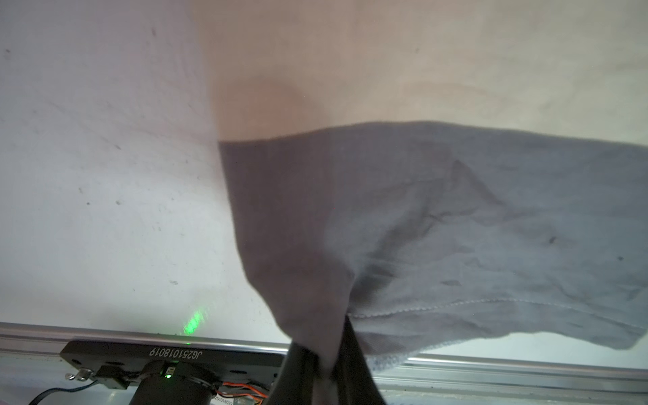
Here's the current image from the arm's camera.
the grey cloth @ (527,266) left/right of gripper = right
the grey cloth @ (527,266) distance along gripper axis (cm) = 1.5
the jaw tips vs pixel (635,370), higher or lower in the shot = higher
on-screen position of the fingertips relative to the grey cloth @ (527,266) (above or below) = below
